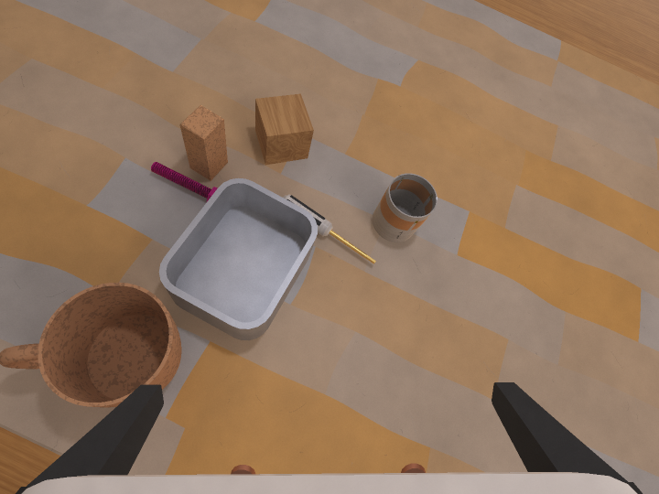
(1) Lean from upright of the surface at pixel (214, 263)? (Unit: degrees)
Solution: 90
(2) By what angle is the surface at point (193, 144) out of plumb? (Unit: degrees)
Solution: 0
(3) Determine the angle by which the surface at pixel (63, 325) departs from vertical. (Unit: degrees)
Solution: 1
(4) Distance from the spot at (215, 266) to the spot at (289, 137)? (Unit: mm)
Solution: 132
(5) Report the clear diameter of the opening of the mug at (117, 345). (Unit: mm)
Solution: 71
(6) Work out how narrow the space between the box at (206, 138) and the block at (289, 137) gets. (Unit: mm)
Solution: 34
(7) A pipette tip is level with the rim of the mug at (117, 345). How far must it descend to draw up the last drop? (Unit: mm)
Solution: 61
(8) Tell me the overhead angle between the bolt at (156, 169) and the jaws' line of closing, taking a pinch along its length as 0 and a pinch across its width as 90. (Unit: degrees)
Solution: 25
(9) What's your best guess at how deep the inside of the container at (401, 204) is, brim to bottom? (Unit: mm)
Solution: 49
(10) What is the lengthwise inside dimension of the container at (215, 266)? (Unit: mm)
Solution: 100
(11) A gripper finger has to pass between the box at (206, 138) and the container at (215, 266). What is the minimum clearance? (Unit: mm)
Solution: 32
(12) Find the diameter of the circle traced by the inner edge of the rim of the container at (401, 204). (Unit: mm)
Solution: 42
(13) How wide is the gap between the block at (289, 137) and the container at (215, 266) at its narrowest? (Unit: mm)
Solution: 48
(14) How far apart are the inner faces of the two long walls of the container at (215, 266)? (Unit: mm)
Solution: 79
